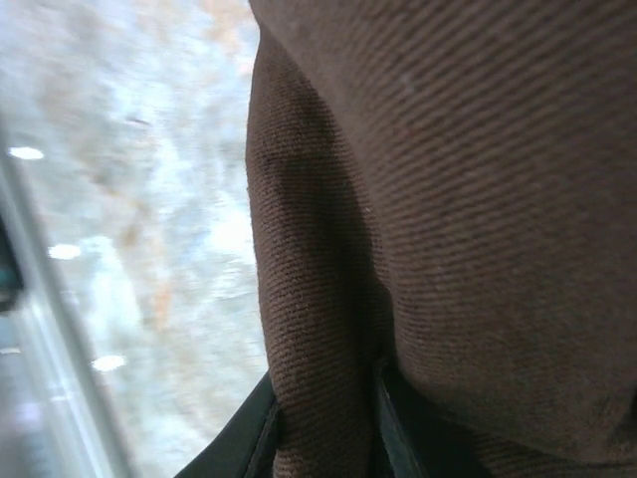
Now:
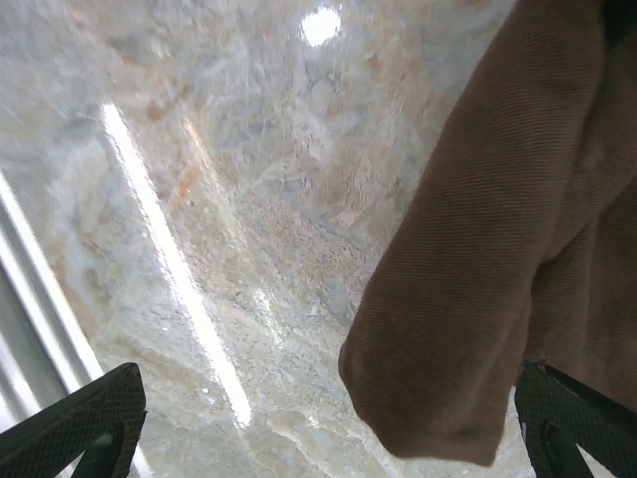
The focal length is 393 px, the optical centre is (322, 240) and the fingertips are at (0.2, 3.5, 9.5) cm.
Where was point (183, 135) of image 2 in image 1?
[151, 257]
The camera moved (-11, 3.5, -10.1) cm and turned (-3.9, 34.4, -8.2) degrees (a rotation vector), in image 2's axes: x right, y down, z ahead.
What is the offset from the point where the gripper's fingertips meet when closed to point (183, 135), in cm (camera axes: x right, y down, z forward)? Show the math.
Match in image 1: (151, 257)
Lens distortion: small
Without the rotation = (151, 257) rotated by (3.9, -34.4, 8.2) degrees = (-304, 164)
Parallax in x = -304 − 183 = -487 px
Pixels from centre = -304 − 322 = -626 px
Depth = (focal length × move right − pixels from centre × move ahead) ÷ parallax = (393 × (-11) − (-626) × (-10.1)) ÷ (-487) = (-4323 − 6322.6) ÷ (-487) = -10645.6 ÷ (-487) = 21.9 cm
Right of the camera = (x − centre x) × depth ÷ focal length = (183 − 322) × 21.9 ÷ 393 = -7.7 cm
Down from the camera = (y − centre y) × depth ÷ focal length = (135 − 240) × 21.9 ÷ 393 = -5.9 cm
From the fingertips = (right, down, depth) − fingertips = (-7.7, -5.9, 21.9) − (0.2, 3.5, 9.5) = (-7.9, -9.4, 12.4) cm
Between the fingers? no
